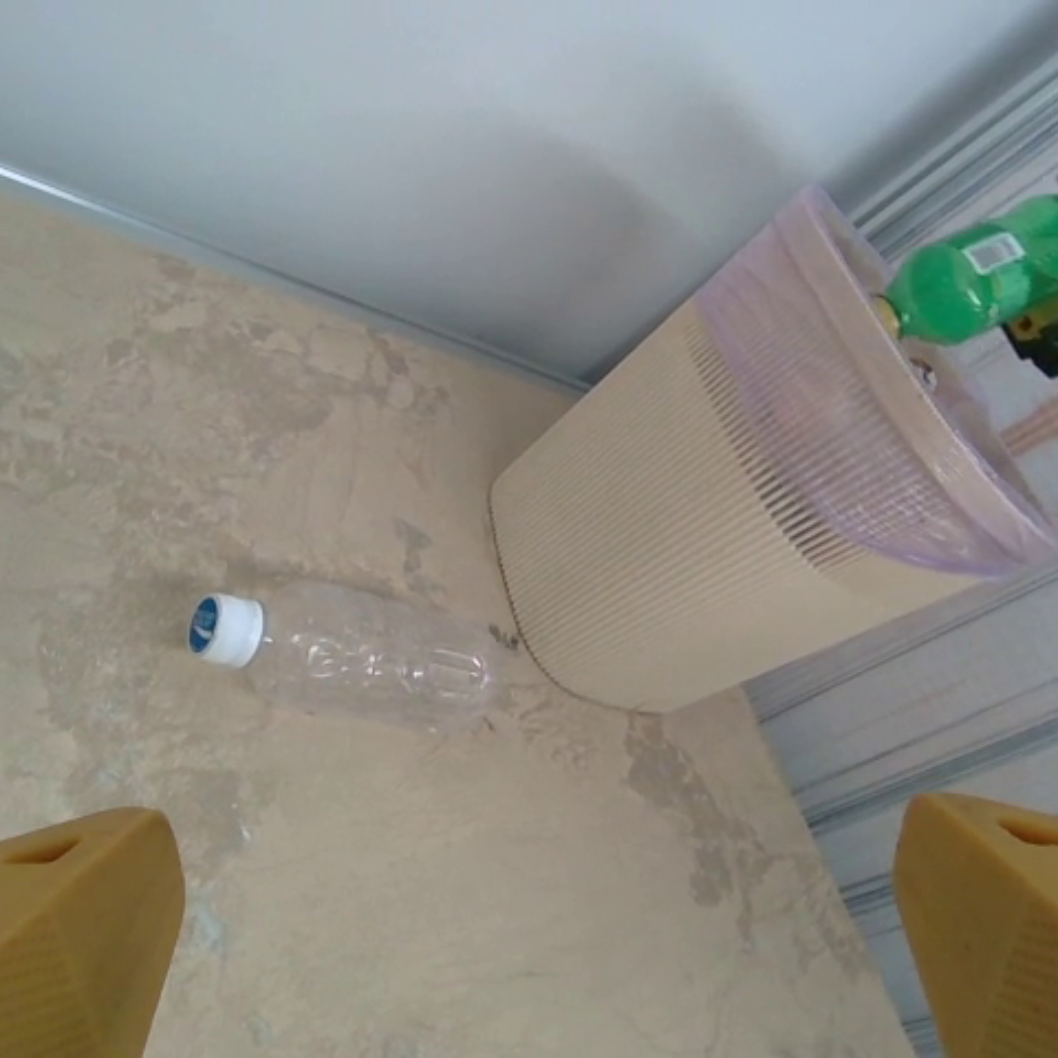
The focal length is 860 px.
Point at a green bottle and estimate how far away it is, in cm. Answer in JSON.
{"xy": [988, 274], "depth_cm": 47.6}
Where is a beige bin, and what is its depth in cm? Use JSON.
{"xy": [783, 479], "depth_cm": 46.1}
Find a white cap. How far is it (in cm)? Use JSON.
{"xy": [225, 629], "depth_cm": 37.1}
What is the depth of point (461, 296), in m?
0.83
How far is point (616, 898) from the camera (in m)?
0.53
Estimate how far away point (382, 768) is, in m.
0.45
